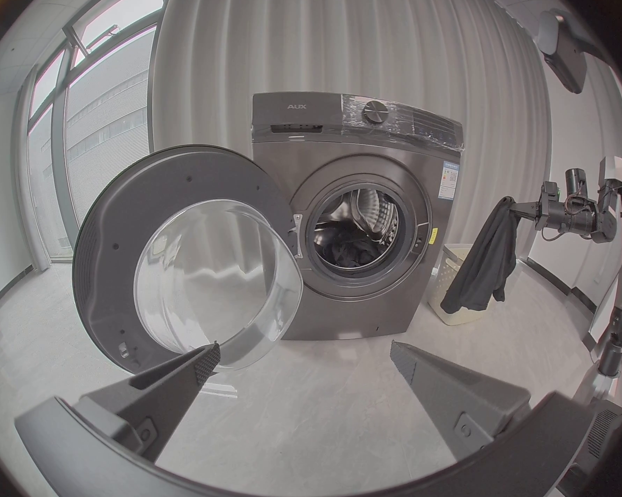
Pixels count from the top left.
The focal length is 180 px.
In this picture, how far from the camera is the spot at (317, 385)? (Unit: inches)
20.9 inches
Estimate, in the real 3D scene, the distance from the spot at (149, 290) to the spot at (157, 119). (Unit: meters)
1.070 meters
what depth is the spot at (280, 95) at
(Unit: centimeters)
34.1 centimeters
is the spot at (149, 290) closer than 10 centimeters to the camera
no
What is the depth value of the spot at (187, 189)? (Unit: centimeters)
20.9 centimeters
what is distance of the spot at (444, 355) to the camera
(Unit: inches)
23.8 inches
